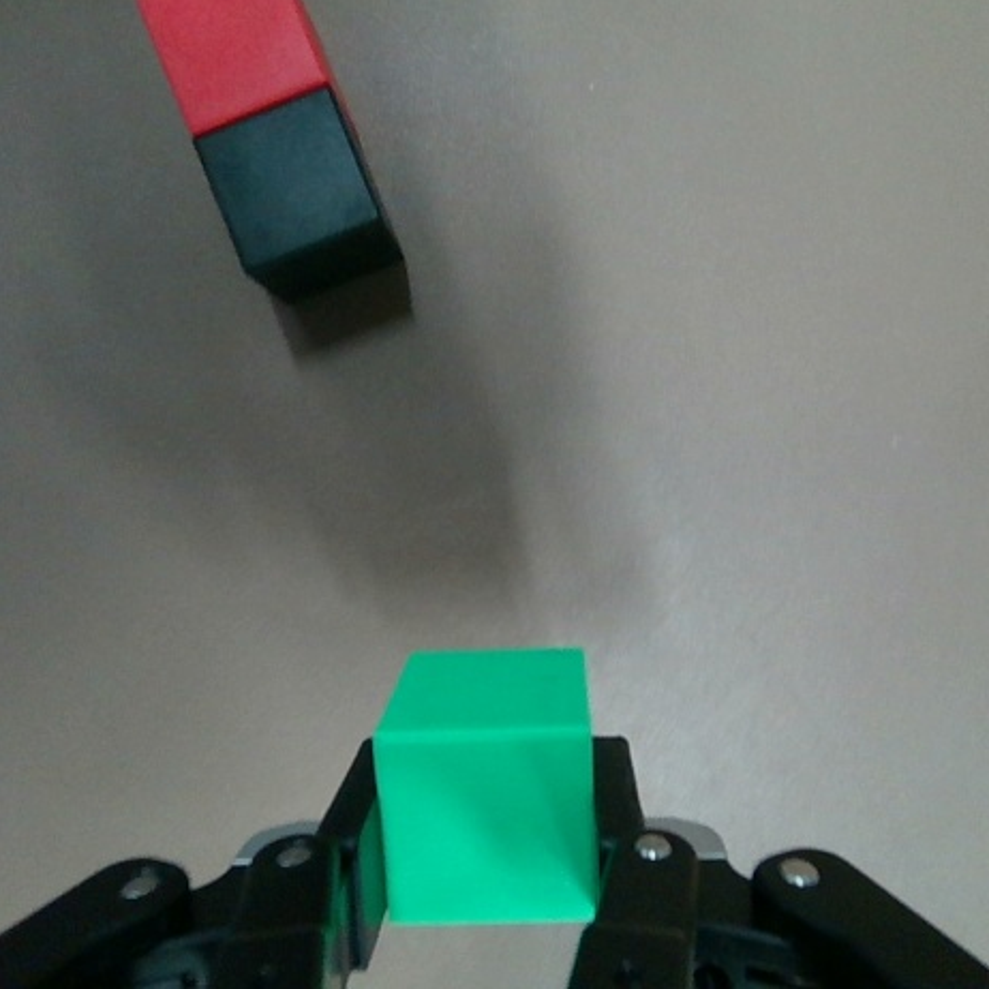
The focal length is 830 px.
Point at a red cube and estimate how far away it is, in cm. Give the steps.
Pixel: (240, 43)
Edges: (164, 68), (305, 12)
Size in pixels = √((305 − 164)² + (68 − 12)²) = 152 px
Real size ≈ 3.5 cm
Distance = focal length × real size / size in pixels = 830 × 3.5 / 152 = 19.1 cm
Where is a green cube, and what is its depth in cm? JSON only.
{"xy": [484, 784], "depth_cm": 13.1}
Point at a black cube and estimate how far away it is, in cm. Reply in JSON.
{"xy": [298, 195], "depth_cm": 18.9}
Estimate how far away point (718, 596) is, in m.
0.234
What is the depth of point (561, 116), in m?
0.228
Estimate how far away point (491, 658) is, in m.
0.164
